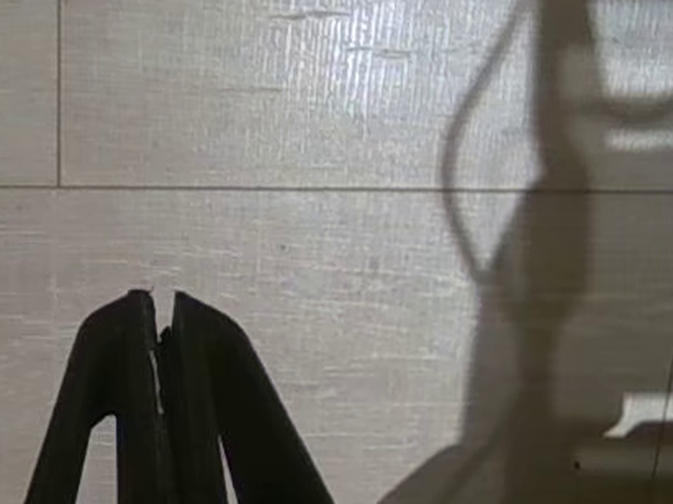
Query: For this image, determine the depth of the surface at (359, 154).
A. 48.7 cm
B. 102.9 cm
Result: A
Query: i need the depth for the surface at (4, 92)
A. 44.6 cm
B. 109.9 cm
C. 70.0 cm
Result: A
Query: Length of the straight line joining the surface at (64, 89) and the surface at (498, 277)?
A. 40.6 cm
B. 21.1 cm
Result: B
